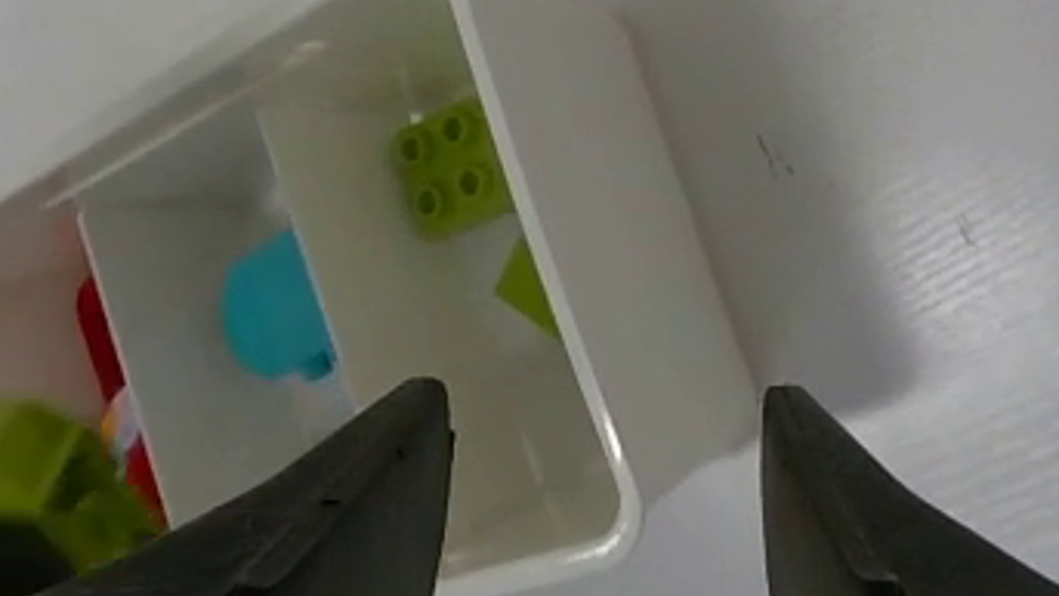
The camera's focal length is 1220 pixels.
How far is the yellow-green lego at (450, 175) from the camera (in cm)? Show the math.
Actual size: about 3.5 cm
Edges: (429, 111), (468, 228)
Size in the image = sqrt((468 - 429)^2 + (228 - 111)^2) = 123 px
Distance from the camera = focal length * actual size / size in the image = 1220 * 3.5 / 123 = 34.7 cm
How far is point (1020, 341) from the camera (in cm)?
29.6
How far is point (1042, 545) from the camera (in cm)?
29.9
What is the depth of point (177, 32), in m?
0.426
